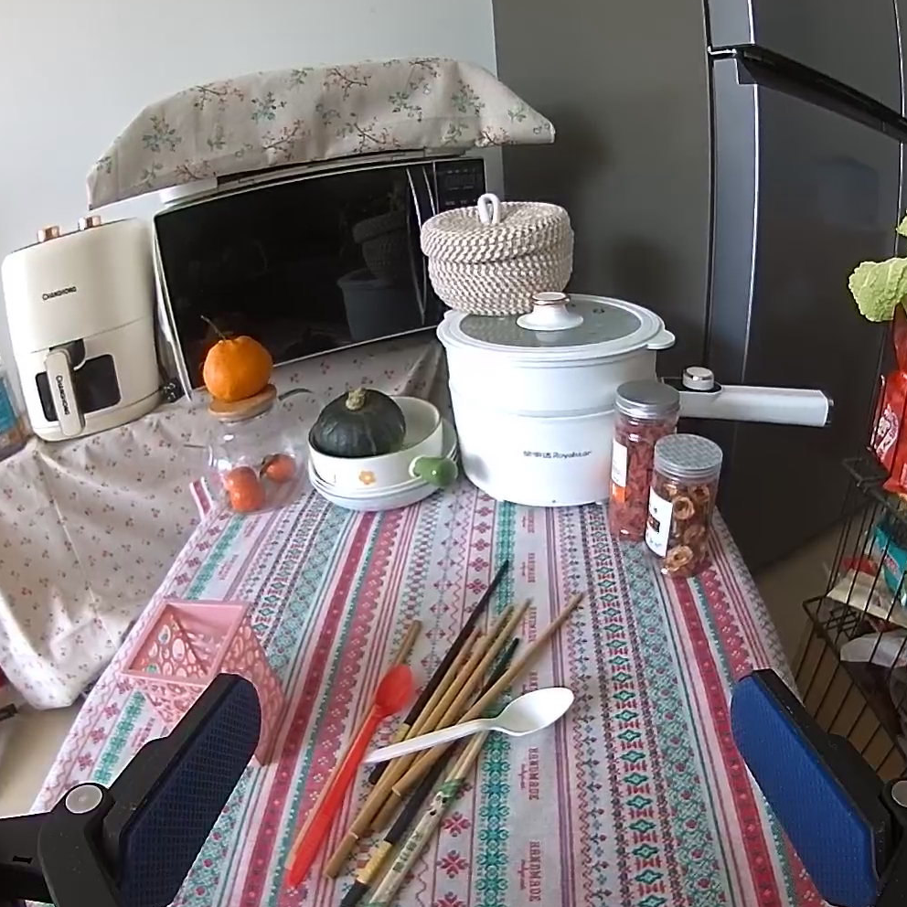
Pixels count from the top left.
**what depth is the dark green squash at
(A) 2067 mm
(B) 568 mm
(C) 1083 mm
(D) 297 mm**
B

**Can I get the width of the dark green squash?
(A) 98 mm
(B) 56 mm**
A

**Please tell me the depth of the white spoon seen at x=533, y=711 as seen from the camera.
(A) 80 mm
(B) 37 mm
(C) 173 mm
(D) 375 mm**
D

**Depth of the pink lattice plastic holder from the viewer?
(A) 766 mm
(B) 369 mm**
B

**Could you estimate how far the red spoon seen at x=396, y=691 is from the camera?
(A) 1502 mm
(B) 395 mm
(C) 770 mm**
B

